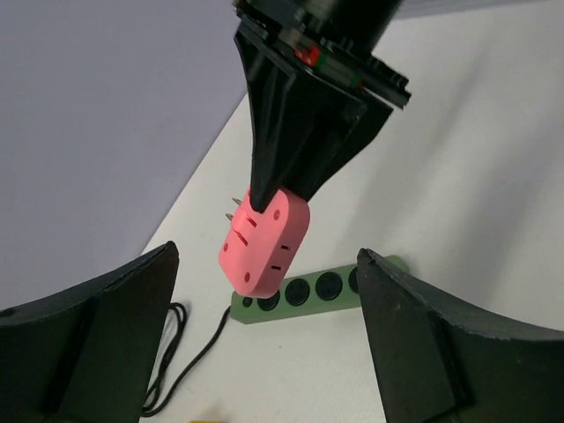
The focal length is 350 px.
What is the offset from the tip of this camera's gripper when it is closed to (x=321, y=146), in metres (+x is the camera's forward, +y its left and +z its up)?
(0.042, -0.028, 0.055)

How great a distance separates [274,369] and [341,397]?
0.319 ft

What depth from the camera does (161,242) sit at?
2.326 feet

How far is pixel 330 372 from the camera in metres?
0.407

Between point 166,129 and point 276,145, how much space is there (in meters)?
0.583

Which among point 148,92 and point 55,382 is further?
point 148,92

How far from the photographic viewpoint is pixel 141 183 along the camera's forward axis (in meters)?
0.691

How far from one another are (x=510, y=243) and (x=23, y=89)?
69.5cm

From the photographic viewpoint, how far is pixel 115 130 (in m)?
0.629

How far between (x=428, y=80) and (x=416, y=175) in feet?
0.574

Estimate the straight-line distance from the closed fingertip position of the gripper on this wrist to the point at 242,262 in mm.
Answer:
58

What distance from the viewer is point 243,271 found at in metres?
0.200

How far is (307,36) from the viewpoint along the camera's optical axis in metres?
0.153

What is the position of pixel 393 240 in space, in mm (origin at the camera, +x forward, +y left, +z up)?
(441, -144, -34)

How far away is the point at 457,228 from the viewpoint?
1.326 feet

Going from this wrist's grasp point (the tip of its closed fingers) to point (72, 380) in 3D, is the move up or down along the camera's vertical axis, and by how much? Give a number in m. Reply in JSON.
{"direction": "down", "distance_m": 0.019}

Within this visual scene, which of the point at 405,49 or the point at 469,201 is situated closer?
the point at 469,201

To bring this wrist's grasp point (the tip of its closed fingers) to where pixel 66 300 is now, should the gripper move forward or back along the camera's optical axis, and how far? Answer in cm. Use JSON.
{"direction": "back", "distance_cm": 6.3}

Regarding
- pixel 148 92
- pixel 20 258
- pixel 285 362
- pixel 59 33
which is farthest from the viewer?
pixel 148 92

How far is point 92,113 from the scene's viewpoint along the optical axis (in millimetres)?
596

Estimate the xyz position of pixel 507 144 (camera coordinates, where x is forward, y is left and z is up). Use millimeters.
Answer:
(419, -278, 86)

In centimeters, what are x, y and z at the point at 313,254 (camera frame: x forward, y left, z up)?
(49.8, -4.7, -5.8)

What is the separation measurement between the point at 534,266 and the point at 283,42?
1.104 feet

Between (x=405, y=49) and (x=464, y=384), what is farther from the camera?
(x=405, y=49)

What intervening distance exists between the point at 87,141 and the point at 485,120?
0.628 metres

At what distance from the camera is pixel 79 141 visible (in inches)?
23.36

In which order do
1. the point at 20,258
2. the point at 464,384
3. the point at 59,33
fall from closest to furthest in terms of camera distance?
1. the point at 464,384
2. the point at 59,33
3. the point at 20,258
